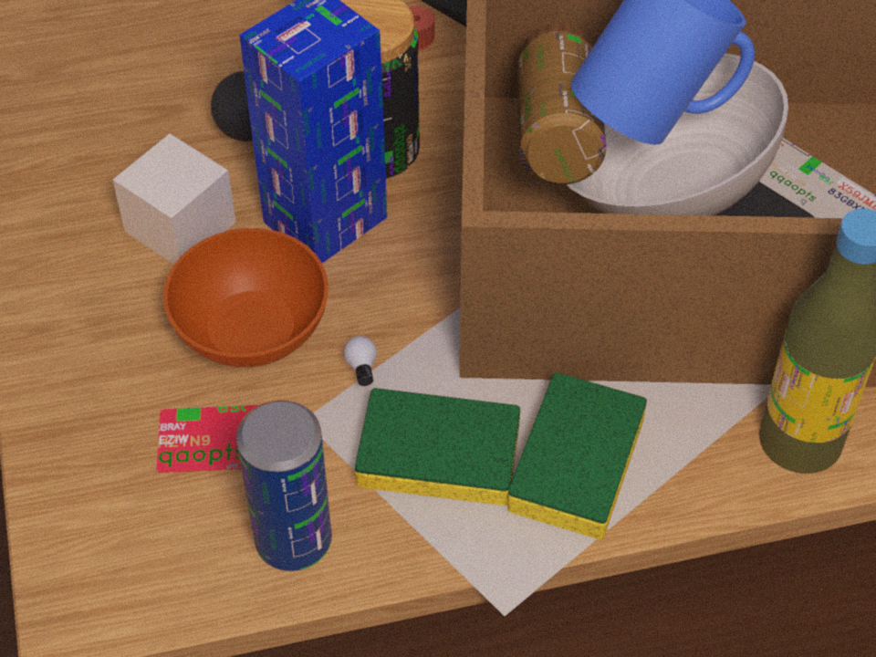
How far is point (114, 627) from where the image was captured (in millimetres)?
1106

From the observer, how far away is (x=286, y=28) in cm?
116.3

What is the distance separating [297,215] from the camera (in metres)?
1.262

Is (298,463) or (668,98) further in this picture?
(668,98)

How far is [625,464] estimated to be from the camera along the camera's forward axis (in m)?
1.150

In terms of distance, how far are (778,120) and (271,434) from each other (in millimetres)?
457

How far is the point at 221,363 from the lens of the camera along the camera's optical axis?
1.203 metres

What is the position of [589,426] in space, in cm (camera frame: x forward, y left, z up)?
(116.8, -10.6, -6.8)

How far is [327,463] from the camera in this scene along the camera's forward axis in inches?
46.60

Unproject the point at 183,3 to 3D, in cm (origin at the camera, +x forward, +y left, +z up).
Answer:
(147.4, 22.4, 28.6)

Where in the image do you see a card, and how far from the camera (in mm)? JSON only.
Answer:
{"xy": [199, 438], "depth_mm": 1195}

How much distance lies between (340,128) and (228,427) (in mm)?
229

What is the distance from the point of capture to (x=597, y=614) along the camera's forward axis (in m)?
1.868

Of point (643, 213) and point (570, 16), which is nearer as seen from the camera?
point (643, 213)

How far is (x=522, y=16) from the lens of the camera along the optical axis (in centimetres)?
132.6

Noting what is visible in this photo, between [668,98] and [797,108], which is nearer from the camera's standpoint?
[668,98]

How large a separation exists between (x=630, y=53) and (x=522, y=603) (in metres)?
0.884

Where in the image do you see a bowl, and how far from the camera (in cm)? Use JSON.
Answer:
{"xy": [246, 297], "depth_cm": 126.9}

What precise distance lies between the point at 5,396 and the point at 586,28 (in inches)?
21.00
